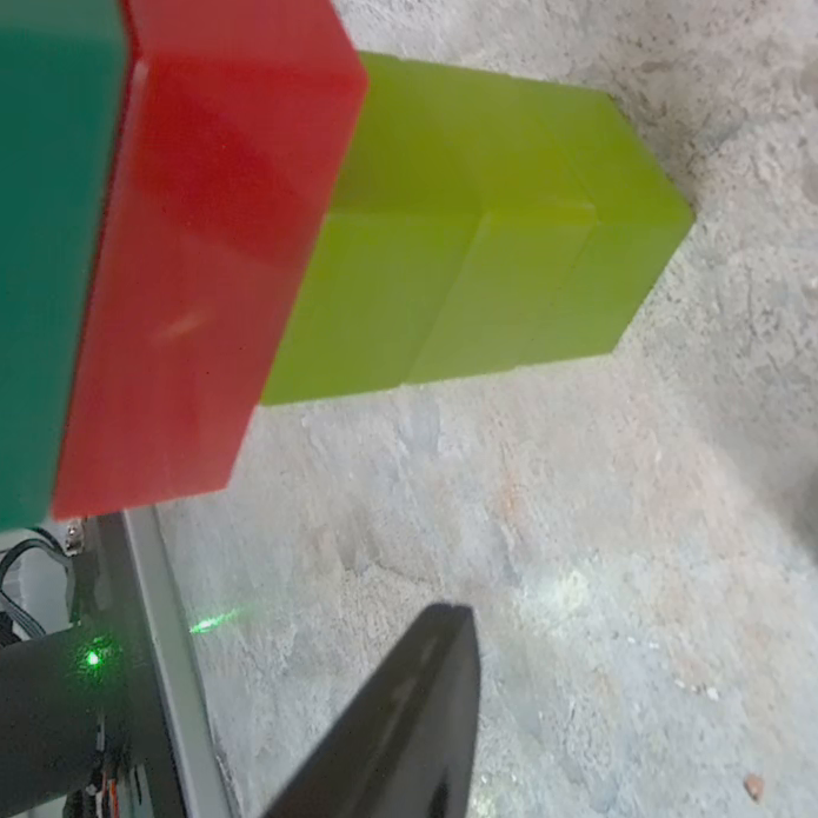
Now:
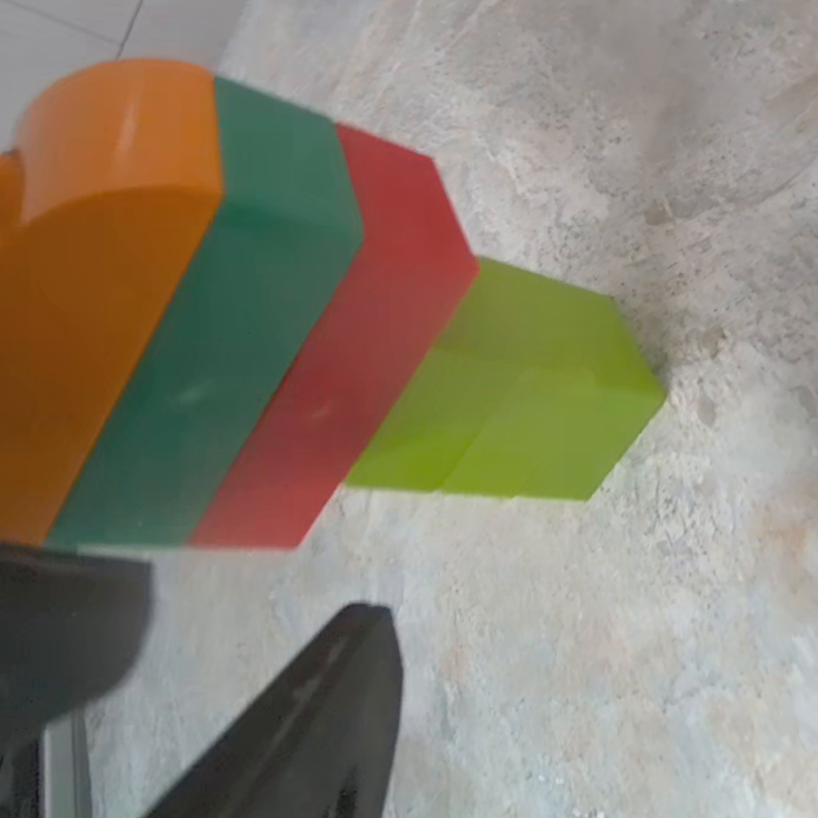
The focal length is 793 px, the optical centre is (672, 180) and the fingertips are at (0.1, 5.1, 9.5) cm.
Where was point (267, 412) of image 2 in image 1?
[85, 339]
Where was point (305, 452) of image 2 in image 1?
[178, 380]
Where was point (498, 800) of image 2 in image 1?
[582, 657]
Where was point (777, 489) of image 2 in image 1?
out of view
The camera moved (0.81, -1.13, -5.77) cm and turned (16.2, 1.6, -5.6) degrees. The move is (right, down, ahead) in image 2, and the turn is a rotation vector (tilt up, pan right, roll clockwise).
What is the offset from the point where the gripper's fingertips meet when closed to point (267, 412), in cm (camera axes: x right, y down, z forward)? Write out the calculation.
Match in image 1: (85, 339)
Lens distortion: small
Corrected for the turn = (85, 339) rotated by (-16.2, -1.6, 5.6) degrees = (-35, 530)
Disparity in x = -35 − 267 = -302 px
Pixels from centre = -35 − 672 = -707 px
Depth = (focal length × move right − pixels from centre × move ahead) / disparity = (793 × 0.81 − (-707) × (-5.77)) / (-302) = (642.33 − 4079.39) / (-302) = -3437.06 / (-302) = 11.4 cm
Right of the camera ≈ -5.8 cm
Down from the camera ≈ 3.1 cm
From the fingertips = (right, down, depth) − fingertips = (-5.8, 3.1, 11.4) − (0.1, 5.1, 9.5) = (-5.9, -2.0, 1.9) cm
Between the fingers? no
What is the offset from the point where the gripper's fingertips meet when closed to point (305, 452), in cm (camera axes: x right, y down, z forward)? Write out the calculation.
Match in image 1: (178, 380)
Lens distortion: small
Corrected for the turn = (178, 380) rotated by (-16.2, -1.6, 5.6) degrees = (56, 590)
Disparity in x = 56 − 305 = -249 px
Pixels from centre = 56 − 672 = -616 px
Depth = (focal length × move right − pixels from centre × move ahead) / disparity = (793 × 0.81 − (-616) × (-5.77)) / (-249) = (642.33 − 3554.32) / (-249) = -2911.99 / (-249) = 11.7 cm
Right of the camera ≈ -5.4 cm
Down from the camera ≈ 3.7 cm
From the fingertips = (right, down, depth) − fingertips = (-5.4, 3.7, 11.7) − (0.1, 5.1, 9.5) = (-5.5, -1.4, 2.2) cm
Between the fingers? no
